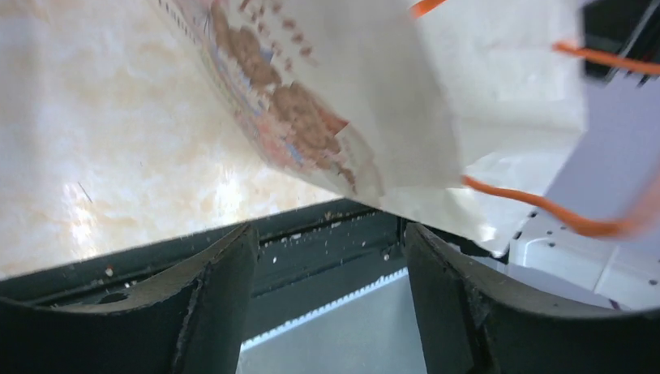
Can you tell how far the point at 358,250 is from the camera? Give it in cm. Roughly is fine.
51 cm
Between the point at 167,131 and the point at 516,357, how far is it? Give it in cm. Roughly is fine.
33 cm
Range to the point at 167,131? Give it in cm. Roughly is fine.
33 cm
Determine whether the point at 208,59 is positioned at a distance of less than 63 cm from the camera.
Yep
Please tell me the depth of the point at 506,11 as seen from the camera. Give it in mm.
208 mm
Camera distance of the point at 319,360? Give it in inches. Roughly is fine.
20 in
